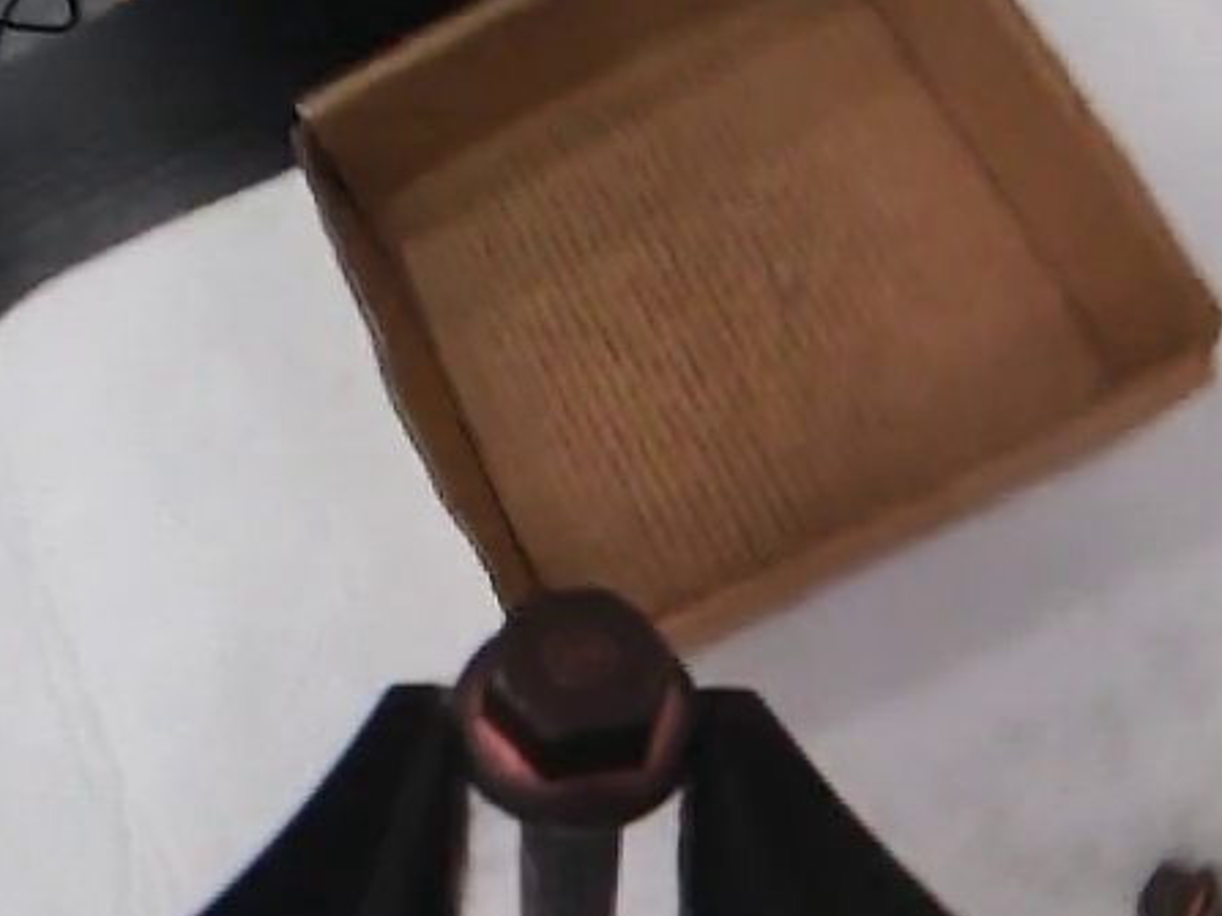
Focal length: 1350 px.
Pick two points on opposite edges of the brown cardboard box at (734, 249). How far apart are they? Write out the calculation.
True span ≈ 18.1 cm
Edges: (410, 424), (1063, 74)
Span in the image = sqrt((1063 - 410)^2 + (424 - 74)^2) = 741 px
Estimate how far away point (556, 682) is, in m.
0.105
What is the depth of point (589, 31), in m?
0.371
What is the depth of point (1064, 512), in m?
0.352
